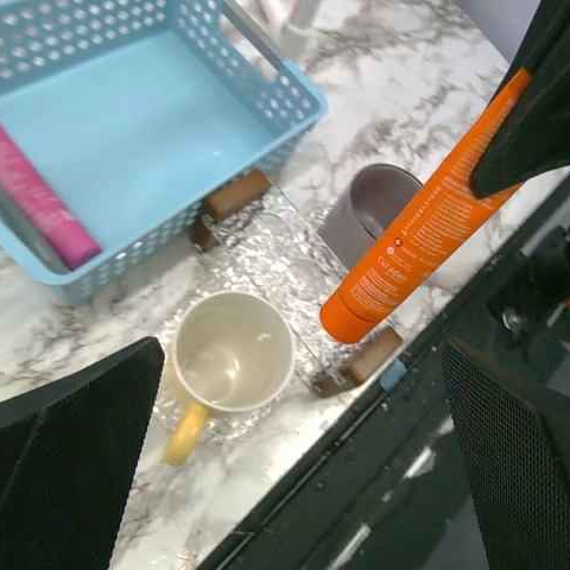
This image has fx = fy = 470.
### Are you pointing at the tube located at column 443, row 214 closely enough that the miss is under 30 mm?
no

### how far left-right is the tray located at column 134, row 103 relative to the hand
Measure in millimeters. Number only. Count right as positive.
-176

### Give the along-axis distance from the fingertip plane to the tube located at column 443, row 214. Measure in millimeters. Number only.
67

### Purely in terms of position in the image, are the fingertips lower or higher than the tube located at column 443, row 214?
lower

